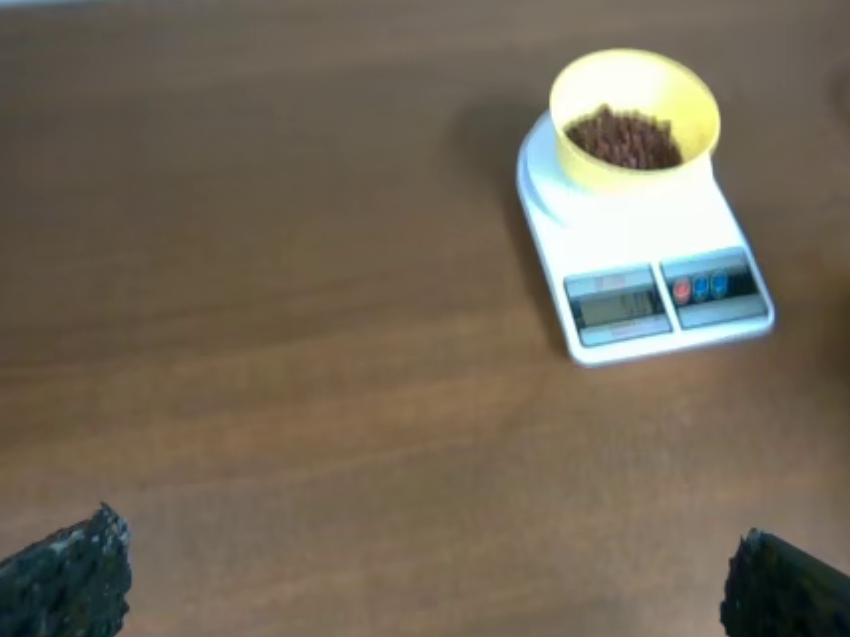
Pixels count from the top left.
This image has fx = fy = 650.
1. If we moved the scale at 651,273 instead of the camera, which way sideways would it need to go to be horizontally centred in the photo?
left
2. I need to know whether the bowl at 630,80 is narrow enough for fingers that open to 30 centimeters. Is it? Write 1 for yes and 0 for no.
1
3. Which direction in the image, down or up, should the bowl at 630,80 be moved toward the scale at 651,273?
down
